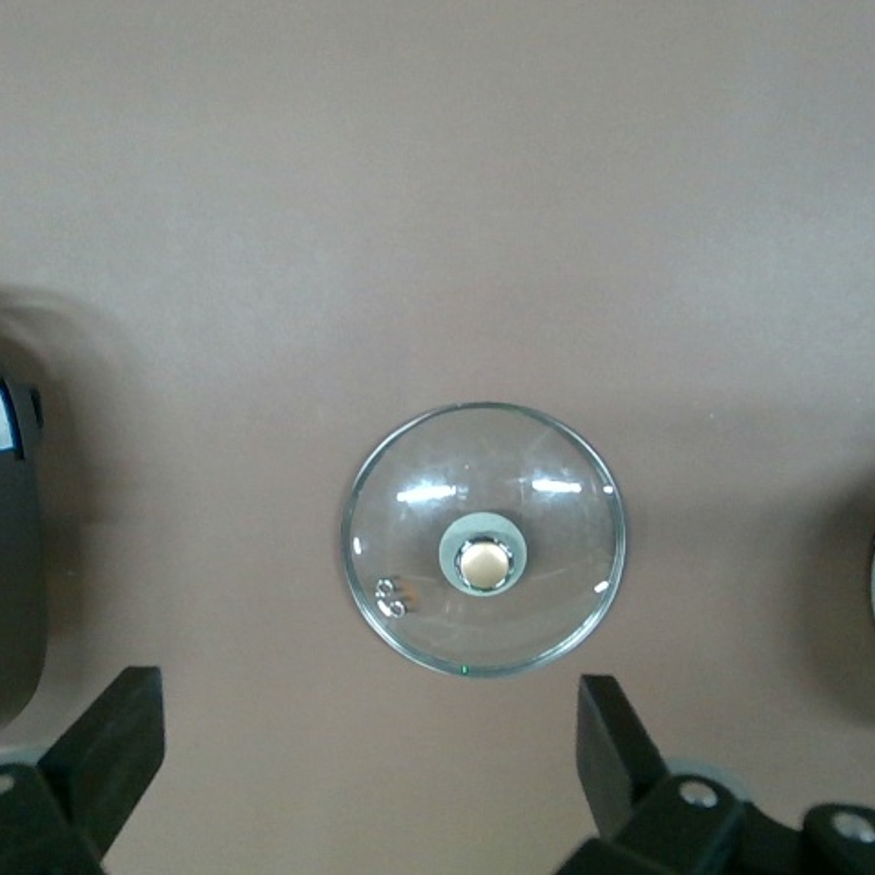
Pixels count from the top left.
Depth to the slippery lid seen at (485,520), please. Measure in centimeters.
Estimated at 56.9 cm.
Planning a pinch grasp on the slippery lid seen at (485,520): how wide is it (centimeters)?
The slippery lid seen at (485,520): about 23.9 cm.
